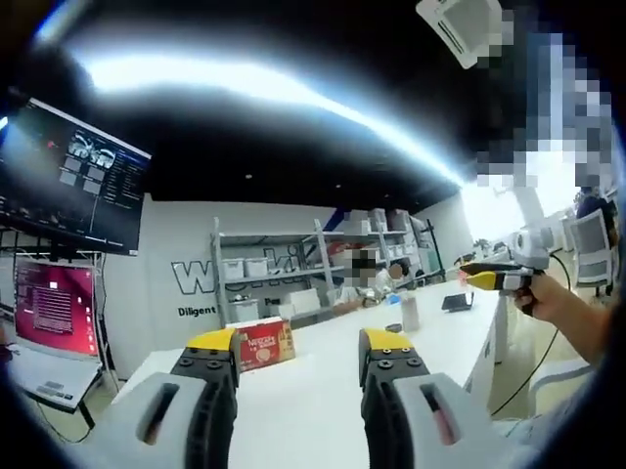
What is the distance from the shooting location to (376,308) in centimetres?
153.6

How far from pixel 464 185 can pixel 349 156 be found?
13.092ft

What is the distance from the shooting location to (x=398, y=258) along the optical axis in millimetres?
4057

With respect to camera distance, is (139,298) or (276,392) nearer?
(276,392)

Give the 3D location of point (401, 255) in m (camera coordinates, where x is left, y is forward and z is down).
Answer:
(-2.063, 4.142, 0.397)

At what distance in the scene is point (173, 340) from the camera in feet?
6.84

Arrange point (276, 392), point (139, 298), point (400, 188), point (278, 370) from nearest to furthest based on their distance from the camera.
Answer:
point (276, 392) < point (278, 370) < point (139, 298) < point (400, 188)

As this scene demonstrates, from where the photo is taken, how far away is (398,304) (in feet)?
4.62

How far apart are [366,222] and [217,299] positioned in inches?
115.56

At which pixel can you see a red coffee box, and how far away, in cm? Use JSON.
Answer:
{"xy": [264, 345], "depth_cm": 67.8}

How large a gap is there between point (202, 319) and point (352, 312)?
2.03 meters

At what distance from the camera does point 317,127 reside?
222.0 centimetres

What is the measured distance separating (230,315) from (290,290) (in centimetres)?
117.3

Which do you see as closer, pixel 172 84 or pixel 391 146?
pixel 172 84

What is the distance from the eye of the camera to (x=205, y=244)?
2.77m

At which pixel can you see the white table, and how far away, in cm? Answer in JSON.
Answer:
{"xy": [322, 390], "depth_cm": 41.9}

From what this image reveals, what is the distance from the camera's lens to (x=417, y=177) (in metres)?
3.83

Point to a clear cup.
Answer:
(408, 313)

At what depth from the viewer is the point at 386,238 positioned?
460.4 centimetres

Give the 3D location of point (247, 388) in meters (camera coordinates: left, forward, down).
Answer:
(0.171, 0.466, 0.441)
